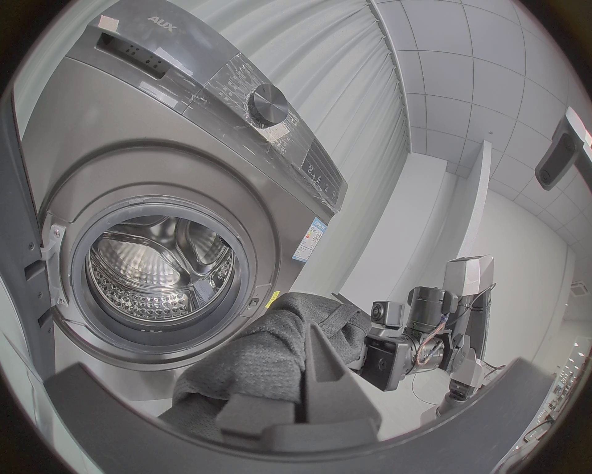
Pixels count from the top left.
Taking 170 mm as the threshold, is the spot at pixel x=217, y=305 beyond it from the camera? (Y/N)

Y.

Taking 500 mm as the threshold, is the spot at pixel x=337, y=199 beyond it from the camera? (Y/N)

N.

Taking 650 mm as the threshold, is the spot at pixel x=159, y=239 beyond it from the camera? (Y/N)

N.

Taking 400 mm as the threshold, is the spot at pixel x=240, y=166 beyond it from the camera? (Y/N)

N.

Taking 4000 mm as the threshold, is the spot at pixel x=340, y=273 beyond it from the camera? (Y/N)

N.

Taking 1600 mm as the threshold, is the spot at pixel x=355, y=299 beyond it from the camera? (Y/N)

Y.

